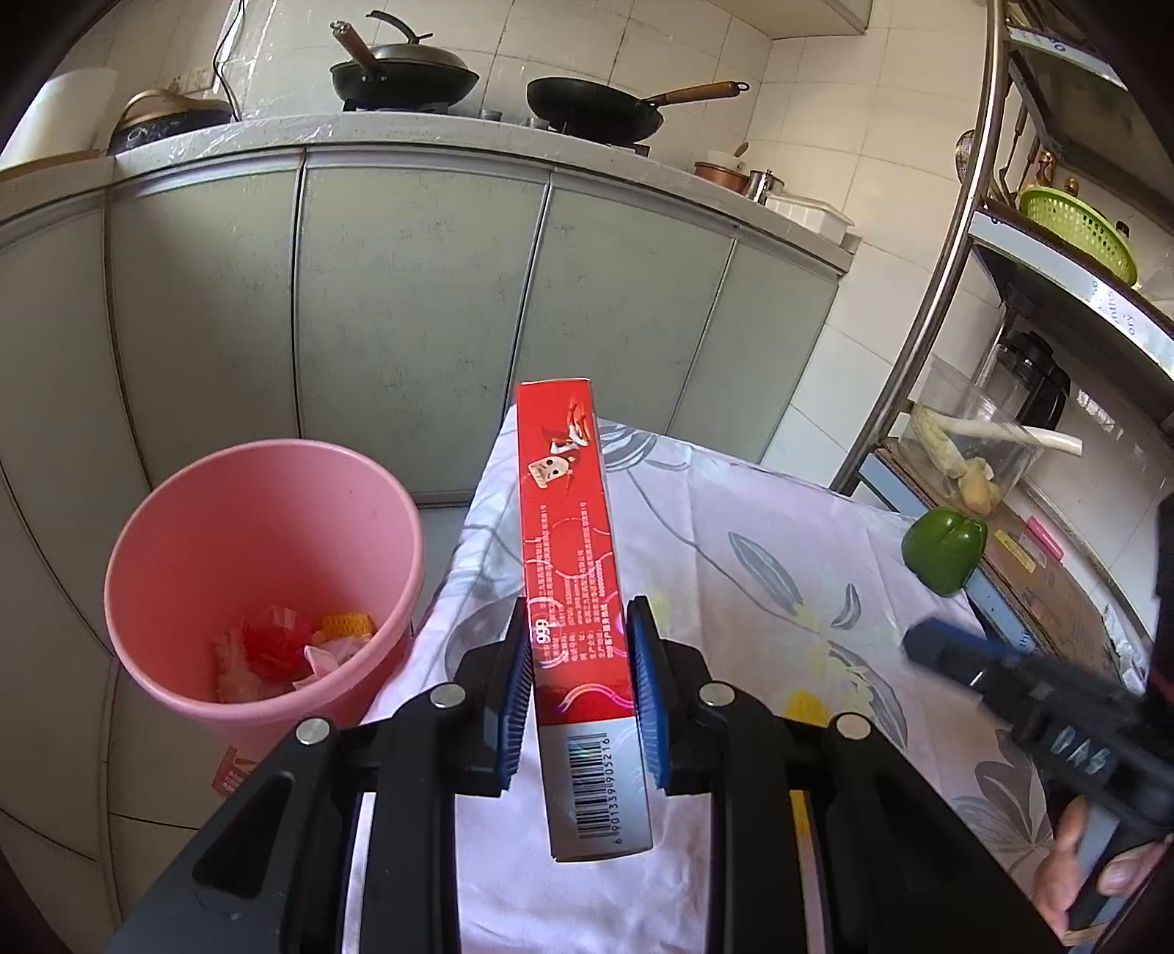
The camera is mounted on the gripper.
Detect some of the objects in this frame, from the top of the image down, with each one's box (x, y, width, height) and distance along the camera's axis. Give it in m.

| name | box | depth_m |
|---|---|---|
| copper pot | [693, 162, 56, 32] | 1.014 |
| white plastic container | [766, 194, 88, 51] | 0.776 |
| pink trash bin | [105, 440, 318, 319] | 0.330 |
| green bell pepper | [902, 507, 86, 89] | 0.345 |

